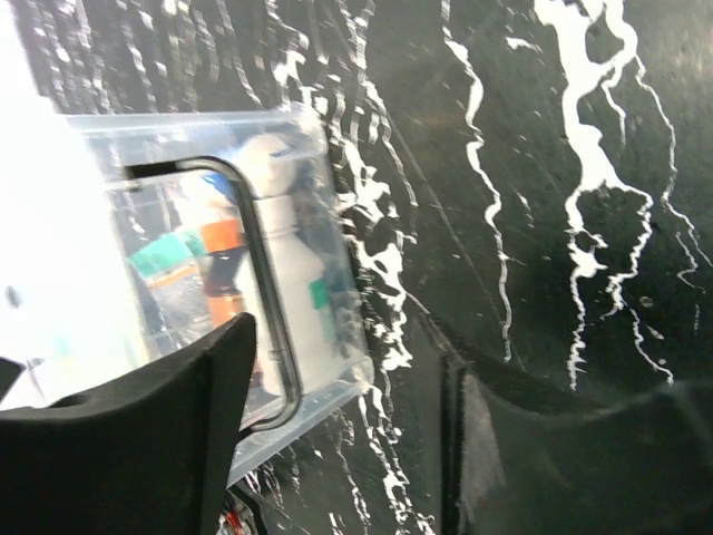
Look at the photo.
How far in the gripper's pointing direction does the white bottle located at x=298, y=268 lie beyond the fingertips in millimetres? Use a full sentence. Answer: Measured along the approach axis, the fingertips are short of the white bottle located at x=298, y=268 by 55 millimeters.
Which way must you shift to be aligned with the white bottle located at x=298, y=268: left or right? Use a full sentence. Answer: To center on the white bottle located at x=298, y=268, the arm must translate left.
